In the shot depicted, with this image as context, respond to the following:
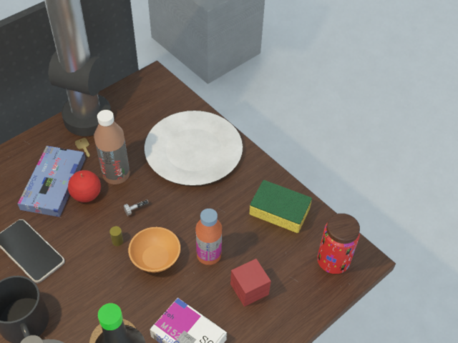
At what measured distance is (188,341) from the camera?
1073 millimetres

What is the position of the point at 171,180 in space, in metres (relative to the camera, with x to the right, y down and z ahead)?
(-0.120, 0.019, 1.311)

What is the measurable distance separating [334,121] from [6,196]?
55.86 inches

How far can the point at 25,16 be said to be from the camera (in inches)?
53.16

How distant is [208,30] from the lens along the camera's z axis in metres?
2.292

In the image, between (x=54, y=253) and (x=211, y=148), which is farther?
(x=211, y=148)

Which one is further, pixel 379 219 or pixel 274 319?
pixel 379 219

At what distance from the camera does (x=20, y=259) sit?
1.192m

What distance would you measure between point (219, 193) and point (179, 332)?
1.090ft

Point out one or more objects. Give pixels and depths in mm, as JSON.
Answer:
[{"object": "box", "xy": [51, 181], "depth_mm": 1290}, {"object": "cylinder", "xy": [116, 236], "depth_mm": 1198}]

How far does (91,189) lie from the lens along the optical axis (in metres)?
1.253

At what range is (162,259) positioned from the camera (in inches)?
47.46

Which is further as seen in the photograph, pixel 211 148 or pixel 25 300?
pixel 211 148

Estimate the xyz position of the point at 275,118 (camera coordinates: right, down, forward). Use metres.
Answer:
(0.179, -0.201, 2.395)

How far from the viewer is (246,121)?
238.4 centimetres

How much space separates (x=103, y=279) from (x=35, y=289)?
13.2cm

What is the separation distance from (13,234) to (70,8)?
44.7 centimetres

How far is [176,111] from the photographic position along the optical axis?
1454mm
